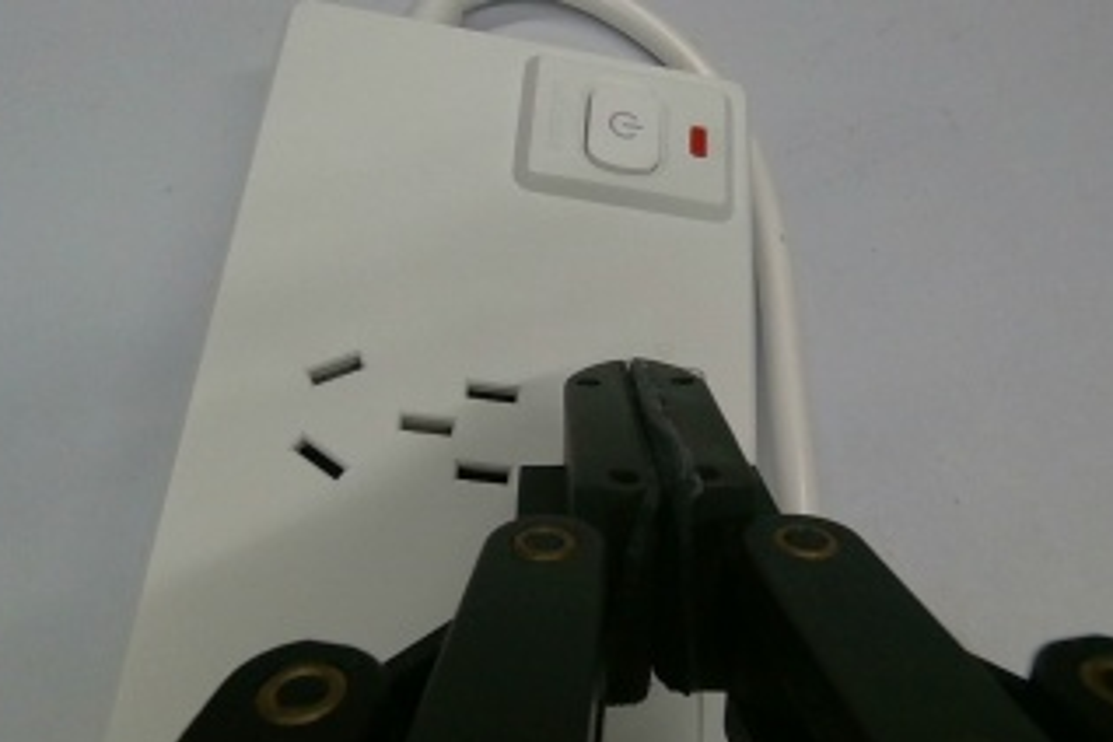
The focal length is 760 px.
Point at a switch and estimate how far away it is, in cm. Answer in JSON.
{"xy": [624, 124], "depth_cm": 13.2}
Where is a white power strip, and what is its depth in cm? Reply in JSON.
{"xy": [491, 236], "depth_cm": 12.4}
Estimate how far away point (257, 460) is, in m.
0.11
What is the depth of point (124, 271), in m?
0.14
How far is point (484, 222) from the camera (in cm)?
12.4
